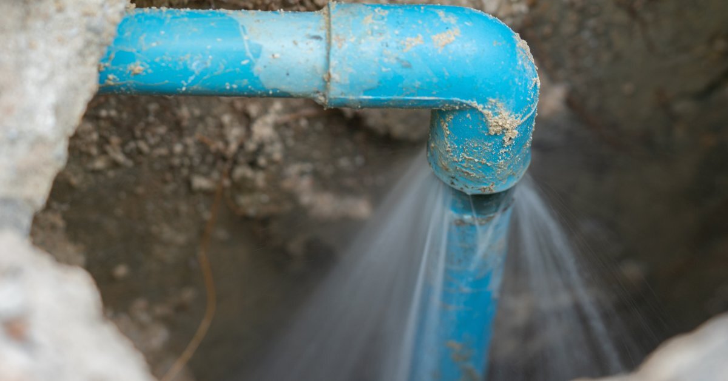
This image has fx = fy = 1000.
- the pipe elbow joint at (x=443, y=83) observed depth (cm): 29.5
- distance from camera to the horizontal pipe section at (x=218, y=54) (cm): 28.4
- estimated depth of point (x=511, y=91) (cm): 30.1
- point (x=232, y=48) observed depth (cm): 28.5
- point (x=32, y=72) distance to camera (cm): 25.5
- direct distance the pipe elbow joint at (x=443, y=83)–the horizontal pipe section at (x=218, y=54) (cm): 6.6
